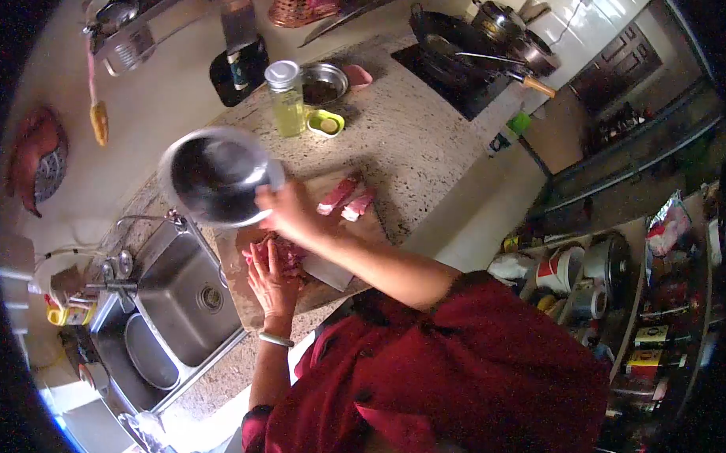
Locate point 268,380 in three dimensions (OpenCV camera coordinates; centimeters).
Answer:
(-16.0, 26.4, 33.2)

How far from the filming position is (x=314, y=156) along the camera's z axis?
1.991ft

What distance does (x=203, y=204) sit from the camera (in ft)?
0.94

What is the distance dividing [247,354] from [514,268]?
1.19 meters

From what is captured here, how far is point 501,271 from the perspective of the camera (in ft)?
3.73

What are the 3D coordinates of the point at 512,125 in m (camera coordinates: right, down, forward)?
(1.027, -0.680, 1.338)

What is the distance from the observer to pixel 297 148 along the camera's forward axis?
1.980ft

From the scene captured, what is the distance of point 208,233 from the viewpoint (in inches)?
20.52

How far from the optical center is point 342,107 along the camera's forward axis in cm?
64.2

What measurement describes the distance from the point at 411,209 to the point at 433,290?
338 mm

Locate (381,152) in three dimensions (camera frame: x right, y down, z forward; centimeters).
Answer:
(5.0, -19.9, 63.5)

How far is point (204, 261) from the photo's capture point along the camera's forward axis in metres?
0.65

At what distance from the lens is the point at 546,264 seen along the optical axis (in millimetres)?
848

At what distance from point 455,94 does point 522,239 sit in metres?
0.93

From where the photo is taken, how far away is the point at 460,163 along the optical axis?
0.67 meters
